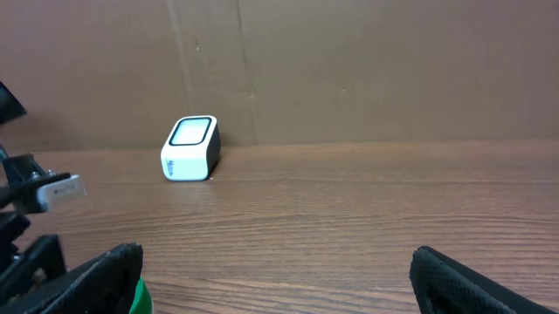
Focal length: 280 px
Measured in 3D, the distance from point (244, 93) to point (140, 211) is 31.0 cm.
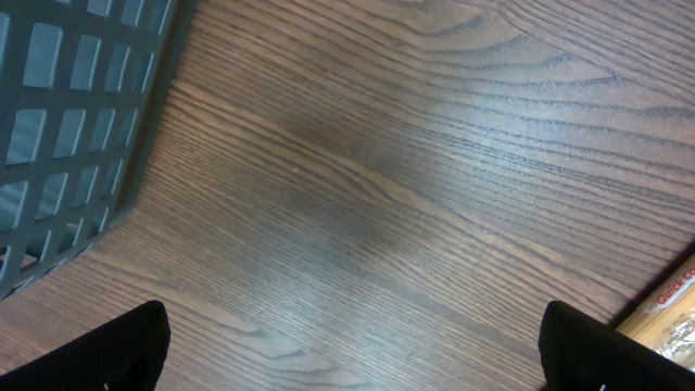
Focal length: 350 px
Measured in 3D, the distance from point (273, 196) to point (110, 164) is 10.7 cm.
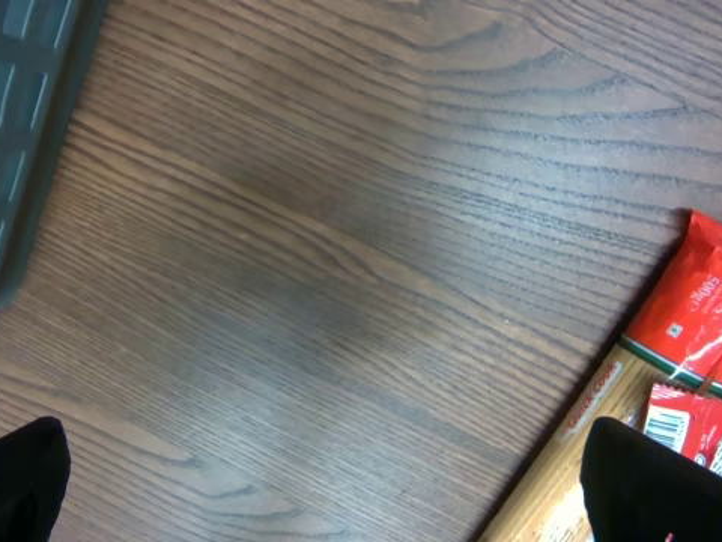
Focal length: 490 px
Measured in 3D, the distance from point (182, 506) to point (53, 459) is 24.6 cm.
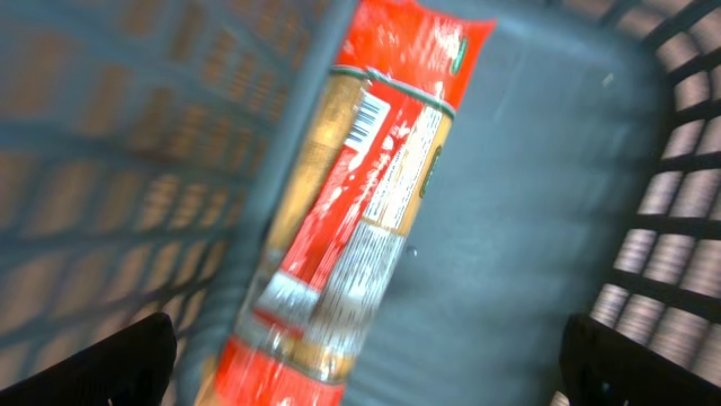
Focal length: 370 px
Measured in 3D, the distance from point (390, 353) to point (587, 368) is 19.2 cm.
